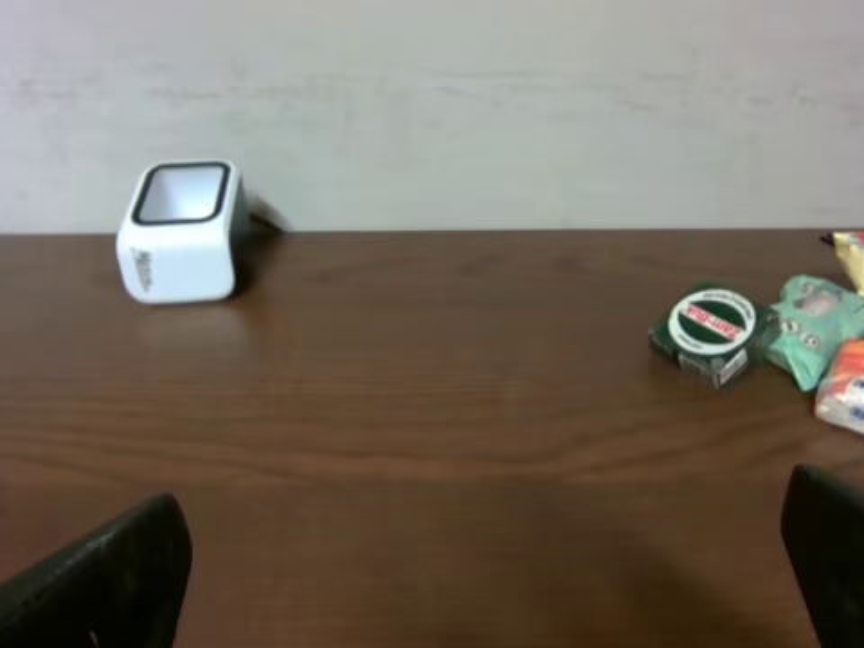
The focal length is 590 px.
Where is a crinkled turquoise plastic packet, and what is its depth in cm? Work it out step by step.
Position in the image: (828, 315)
Edges: (782, 291), (838, 347)
Span in the image = √((838 - 782)² + (347 - 291)²) = 79 px
Physical span ≈ 5.7 cm
Distance = focal length · physical span / span in the image = 590 · 5.7 / 79 = 42.6 cm
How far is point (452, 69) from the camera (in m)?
0.525
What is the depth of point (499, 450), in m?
0.340
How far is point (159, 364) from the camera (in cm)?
41.2
